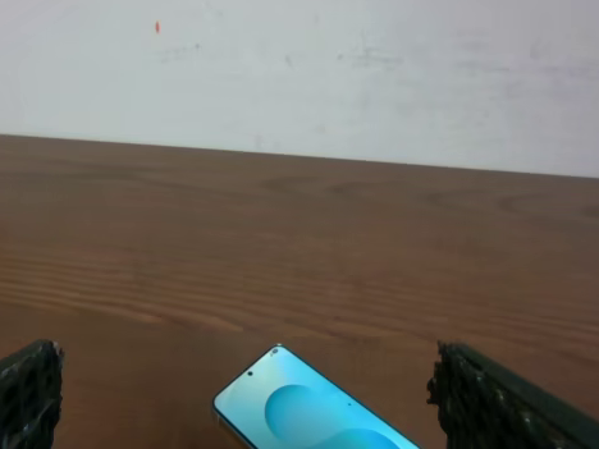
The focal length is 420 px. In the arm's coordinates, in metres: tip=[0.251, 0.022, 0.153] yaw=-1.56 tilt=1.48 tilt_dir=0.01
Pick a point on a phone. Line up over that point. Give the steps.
Phone: pixel (284, 409)
Where the gripper would land: below the picture
Offset right in the picture ≈ 0.031 m
Offset up in the picture ≈ 0.095 m
Picture right, in the arm's axes = (cos(yaw), sin(yaw)) = (cos(-1.56), sin(-1.56)) = (0.011, -1.000)
Picture up, in the arm's axes = (-sin(yaw), cos(yaw)) = (1.000, 0.011)
Move = offset right * picture right + offset up * picture up = 0.031 * (0.011, -1.000) + 0.095 * (1.000, 0.011) = (0.095, -0.030) m
Target = tip + move = (0.251, 0.022) + (0.095, -0.030) = (0.346, -0.008) m
Distance to move = sqrt(0.095^2 + (-0.030)^2) = 0.100 m
Lined up before moving (within 0.02 m)? 0.100 >= 0.02, so no
